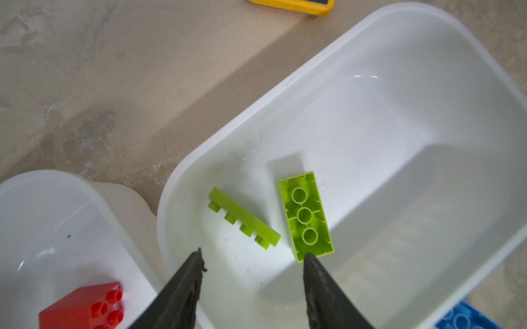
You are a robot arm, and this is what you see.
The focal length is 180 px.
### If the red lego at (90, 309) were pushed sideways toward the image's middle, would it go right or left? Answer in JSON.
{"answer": "right"}

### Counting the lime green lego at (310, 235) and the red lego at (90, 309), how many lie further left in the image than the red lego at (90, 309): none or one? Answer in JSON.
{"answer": "none"}

